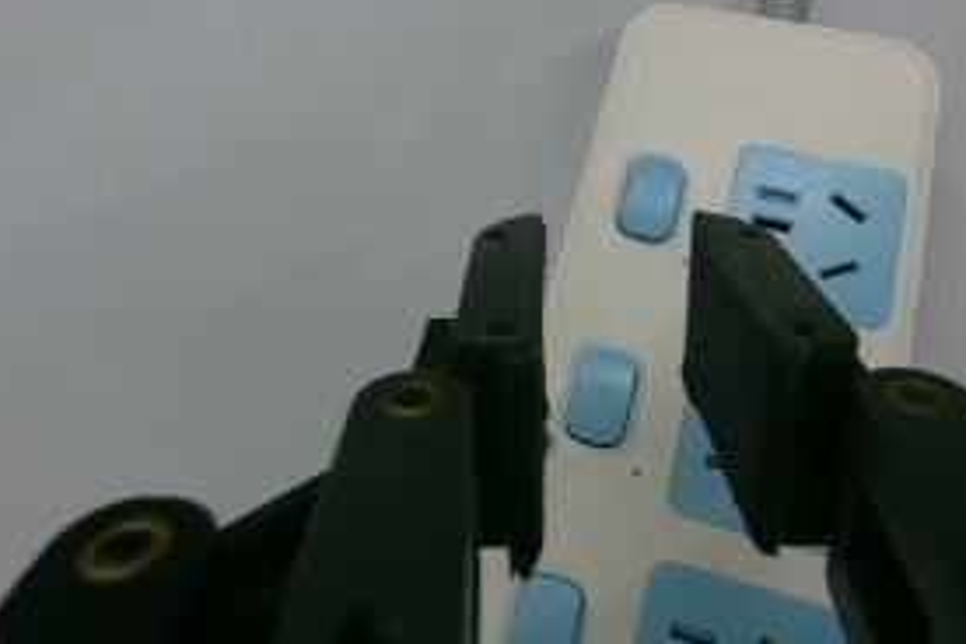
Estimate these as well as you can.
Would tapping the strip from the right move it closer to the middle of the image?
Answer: yes
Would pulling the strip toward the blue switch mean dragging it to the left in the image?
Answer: yes
